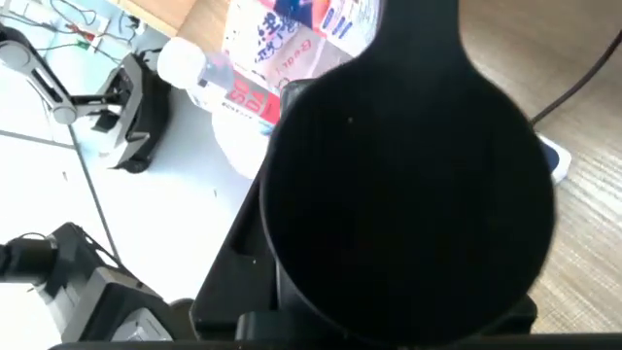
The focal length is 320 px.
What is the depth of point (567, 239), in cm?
24.7
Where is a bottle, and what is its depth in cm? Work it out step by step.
Pixel: (199, 72)
Endpoints: (203, 107), (234, 67)
Span in pixels = √((234 - 203)² + (107 - 67)²) = 51 px
Physical span ≈ 4.9 cm
Depth = focal length × physical span / span in pixels = 320 × 4.9 / 51 = 30.7 cm
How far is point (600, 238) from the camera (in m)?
0.237
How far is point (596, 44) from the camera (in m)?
0.254
